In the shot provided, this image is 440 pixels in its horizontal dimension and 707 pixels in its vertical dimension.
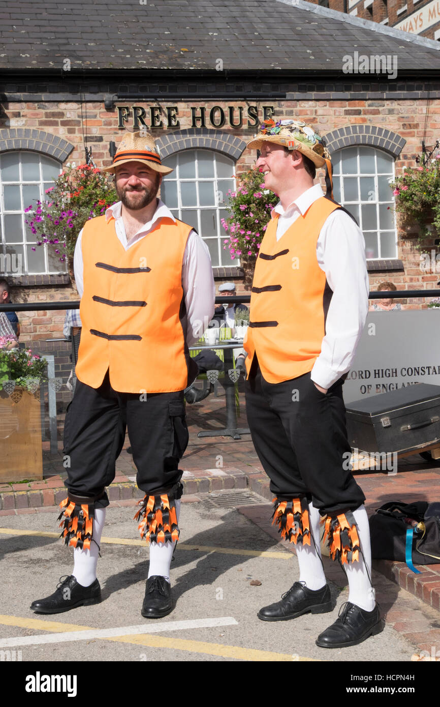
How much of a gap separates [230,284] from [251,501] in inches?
282

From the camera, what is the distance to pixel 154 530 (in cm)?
360

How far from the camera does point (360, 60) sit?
49.8 ft

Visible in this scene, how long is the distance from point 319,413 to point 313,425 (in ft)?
0.18

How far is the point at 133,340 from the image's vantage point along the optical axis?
3.49 meters

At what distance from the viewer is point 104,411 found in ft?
11.8

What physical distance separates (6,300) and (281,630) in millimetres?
7109

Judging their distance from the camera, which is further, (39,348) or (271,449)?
(39,348)

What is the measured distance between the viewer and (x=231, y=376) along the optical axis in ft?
25.3

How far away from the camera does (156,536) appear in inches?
143

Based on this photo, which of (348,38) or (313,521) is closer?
(313,521)

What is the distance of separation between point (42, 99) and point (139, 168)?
433 inches

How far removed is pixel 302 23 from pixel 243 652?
15.2m

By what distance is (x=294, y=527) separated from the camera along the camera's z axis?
3424mm

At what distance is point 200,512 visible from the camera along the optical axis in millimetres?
5242

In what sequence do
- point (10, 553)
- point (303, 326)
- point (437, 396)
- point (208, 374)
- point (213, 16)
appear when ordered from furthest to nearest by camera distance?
point (213, 16) → point (208, 374) → point (437, 396) → point (10, 553) → point (303, 326)

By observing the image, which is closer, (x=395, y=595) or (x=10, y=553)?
(x=395, y=595)

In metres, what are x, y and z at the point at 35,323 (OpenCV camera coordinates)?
(-3.09, -0.50, 13.28)

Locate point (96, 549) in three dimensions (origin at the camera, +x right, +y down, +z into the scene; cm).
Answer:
(-58, 92, 372)

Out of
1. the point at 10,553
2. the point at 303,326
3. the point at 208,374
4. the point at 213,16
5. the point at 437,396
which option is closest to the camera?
the point at 303,326

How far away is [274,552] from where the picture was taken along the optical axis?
4.38 m

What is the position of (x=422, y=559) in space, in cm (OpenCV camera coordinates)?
(98, 99, 384)

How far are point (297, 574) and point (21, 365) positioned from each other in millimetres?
3043
